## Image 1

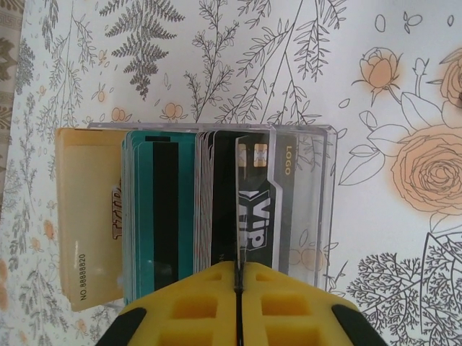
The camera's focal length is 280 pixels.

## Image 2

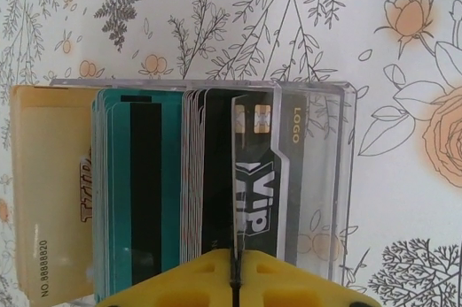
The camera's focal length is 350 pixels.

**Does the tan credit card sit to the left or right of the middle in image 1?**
left

